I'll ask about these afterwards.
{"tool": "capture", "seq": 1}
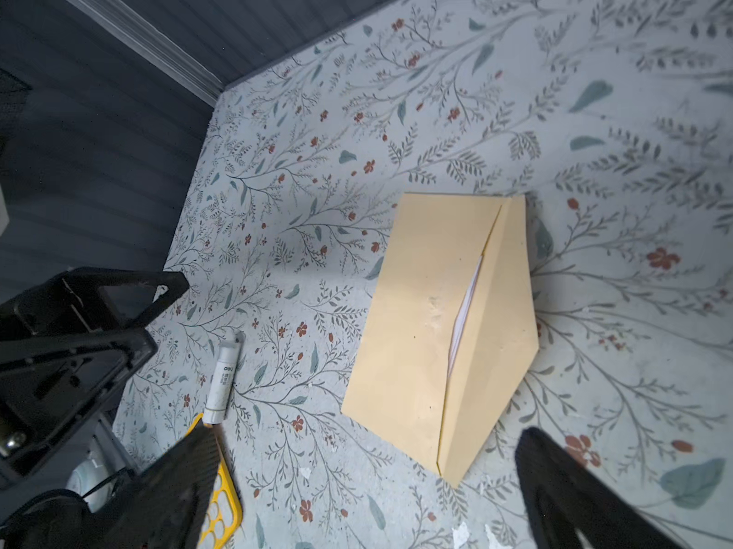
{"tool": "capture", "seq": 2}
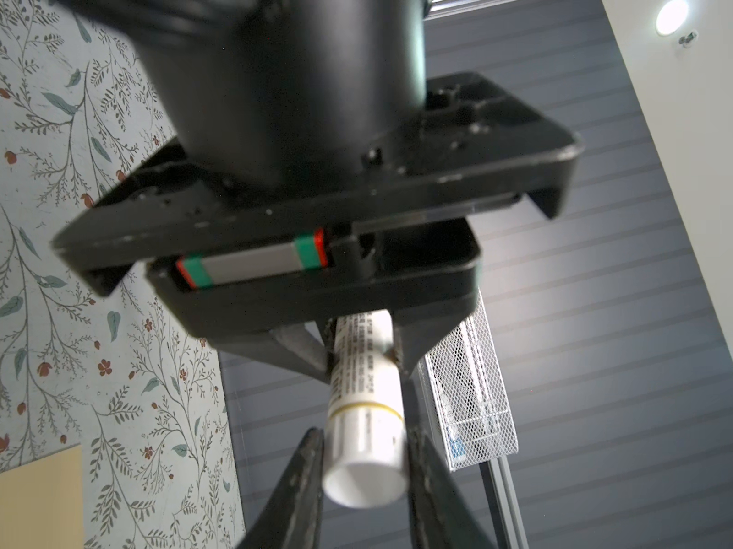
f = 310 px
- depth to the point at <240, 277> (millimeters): 63
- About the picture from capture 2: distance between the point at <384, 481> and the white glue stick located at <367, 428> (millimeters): 12
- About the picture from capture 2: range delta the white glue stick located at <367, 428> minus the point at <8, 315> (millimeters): -159
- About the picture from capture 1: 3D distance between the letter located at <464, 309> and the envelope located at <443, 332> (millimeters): 25
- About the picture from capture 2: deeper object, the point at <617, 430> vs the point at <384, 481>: point at <617, 430>
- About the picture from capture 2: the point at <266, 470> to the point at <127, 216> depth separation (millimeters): 509
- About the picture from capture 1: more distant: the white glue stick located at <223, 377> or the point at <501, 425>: white glue stick located at <223, 377>
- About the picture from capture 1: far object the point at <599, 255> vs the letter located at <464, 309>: letter located at <464, 309>
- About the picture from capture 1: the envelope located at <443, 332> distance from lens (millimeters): 266
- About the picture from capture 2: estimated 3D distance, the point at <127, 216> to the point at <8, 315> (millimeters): 296
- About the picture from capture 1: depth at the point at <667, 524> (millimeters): 171
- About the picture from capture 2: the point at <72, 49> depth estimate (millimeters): 358
